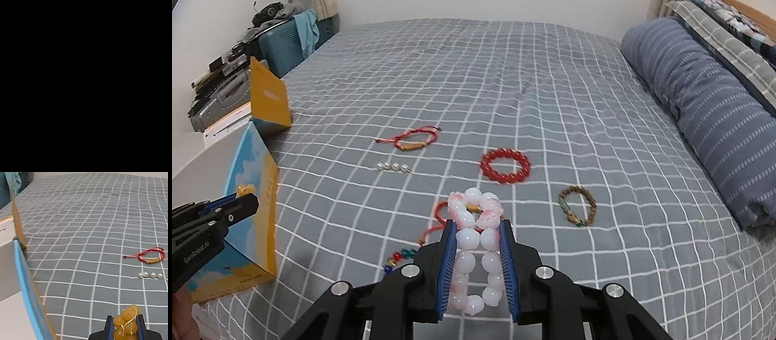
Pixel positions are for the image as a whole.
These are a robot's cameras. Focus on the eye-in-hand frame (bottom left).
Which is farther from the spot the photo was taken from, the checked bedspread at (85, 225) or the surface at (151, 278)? The checked bedspread at (85, 225)
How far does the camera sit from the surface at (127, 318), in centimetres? 10.3 cm
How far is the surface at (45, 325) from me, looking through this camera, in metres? 0.182 m
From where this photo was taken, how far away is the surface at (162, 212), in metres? 0.596 m
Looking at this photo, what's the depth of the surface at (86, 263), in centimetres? 36.2 cm
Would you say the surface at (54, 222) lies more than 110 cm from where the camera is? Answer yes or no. No
